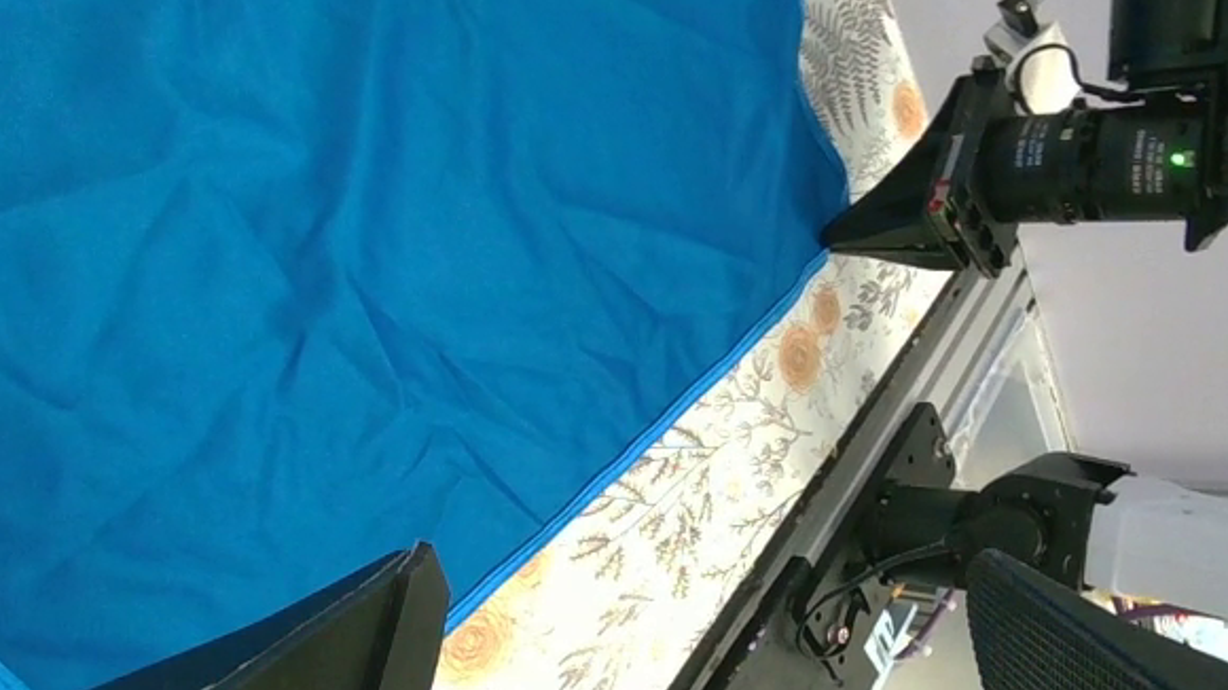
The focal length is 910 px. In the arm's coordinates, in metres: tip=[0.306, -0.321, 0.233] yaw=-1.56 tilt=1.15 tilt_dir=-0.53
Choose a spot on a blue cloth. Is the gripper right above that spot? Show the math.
Blue cloth: at (316, 214)
Spot straight below the gripper: (193, 512)
Offset right in the picture ~ 0.038 m
Offset up in the picture ~ 0.105 m
Picture right, in the arm's axes = (cos(yaw), sin(yaw)) = (cos(-1.56), sin(-1.56)) = (0.011, -1.000)
Picture up, in the arm's axes = (-sin(yaw), cos(yaw)) = (1.000, 0.011)
Move = offset right * picture right + offset up * picture up = 0.038 * (0.011, -1.000) + 0.105 * (1.000, 0.011) = (0.105, -0.037) m
Goal = tip + move = (0.306, -0.321) + (0.105, -0.037) = (0.411, -0.358) m
Length of the move = sqrt(0.105**2 + (-0.037)**2) = 0.111 m
Lined up (within 0.02 m)? 0.111 >= 0.02, so no
